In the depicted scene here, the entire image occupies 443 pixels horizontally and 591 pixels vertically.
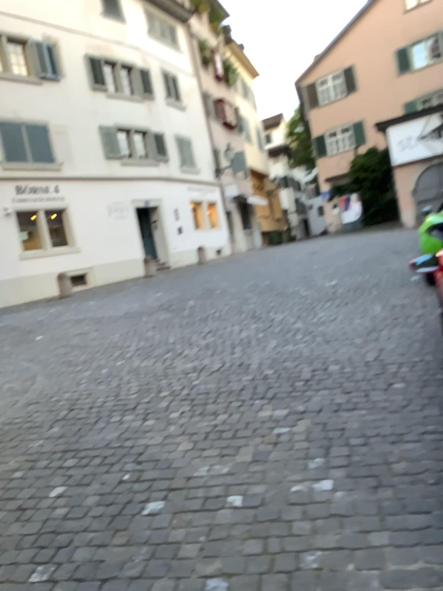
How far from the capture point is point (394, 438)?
2.68 m

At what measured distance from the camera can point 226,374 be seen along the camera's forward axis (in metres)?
4.46

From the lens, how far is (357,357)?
413cm

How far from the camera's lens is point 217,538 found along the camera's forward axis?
213 cm

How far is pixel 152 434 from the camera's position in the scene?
134 inches

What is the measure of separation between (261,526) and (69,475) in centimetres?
141

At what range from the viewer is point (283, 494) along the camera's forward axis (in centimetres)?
235

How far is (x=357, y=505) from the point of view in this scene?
7.07 feet

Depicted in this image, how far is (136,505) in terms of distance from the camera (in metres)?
2.52

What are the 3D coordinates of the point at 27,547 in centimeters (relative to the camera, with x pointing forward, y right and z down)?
(233, -93, 124)

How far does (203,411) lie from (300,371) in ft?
3.07

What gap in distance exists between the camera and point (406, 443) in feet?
8.56

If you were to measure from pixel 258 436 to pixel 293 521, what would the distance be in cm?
91

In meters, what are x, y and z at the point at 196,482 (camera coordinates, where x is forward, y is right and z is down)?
(2.62, -0.13, 1.05)

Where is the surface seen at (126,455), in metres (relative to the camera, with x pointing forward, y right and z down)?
(3.14, -0.61, 1.07)

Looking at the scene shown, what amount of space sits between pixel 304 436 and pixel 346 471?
1.58 feet
